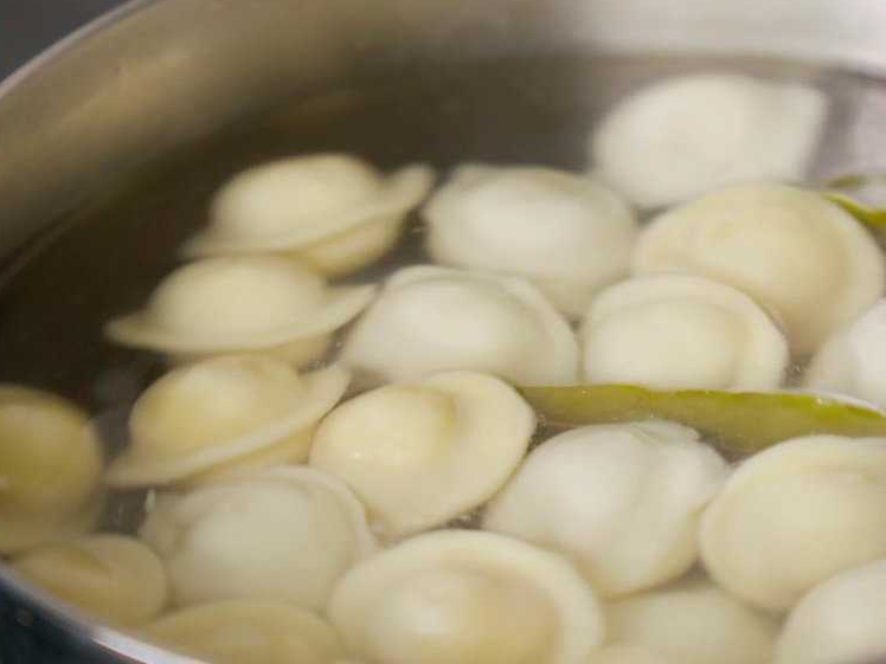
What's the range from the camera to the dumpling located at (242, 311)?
I'd estimate 319 millimeters.
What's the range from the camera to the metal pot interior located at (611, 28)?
I'd estimate 374 millimeters.
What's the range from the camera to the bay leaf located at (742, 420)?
I'd estimate 293 millimeters.
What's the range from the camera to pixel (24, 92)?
I'd estimate 318 millimeters.
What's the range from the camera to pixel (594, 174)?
I'd estimate 348 millimeters.
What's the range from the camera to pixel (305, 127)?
I'd estimate 363 millimeters.
